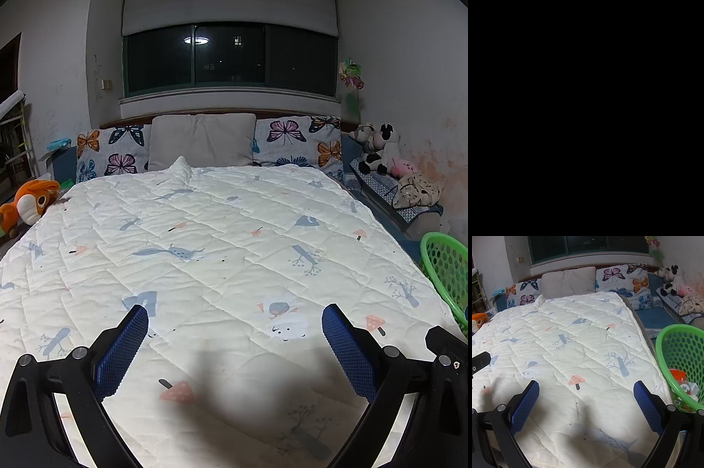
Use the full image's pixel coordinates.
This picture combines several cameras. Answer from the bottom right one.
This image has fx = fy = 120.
(1) Check the photo: how much farther is the surface at (615,245) than the surface at (663,361)?
(A) 47.3 in
(B) 92.4 in
(C) 24.2 in
(D) 180.4 in
Solution: (A)
(2) Looking at this photo, what's the depth of the quilt at (565,338)?
(A) 2.8 in
(B) 12.0 in
(C) 25.1 in
(D) 5.8 in
Solution: (B)
(3) Who is nearer to the camera, the surface at (682,280) or the surface at (654,268)?
(A) the surface at (654,268)
(B) the surface at (682,280)
Solution: (B)
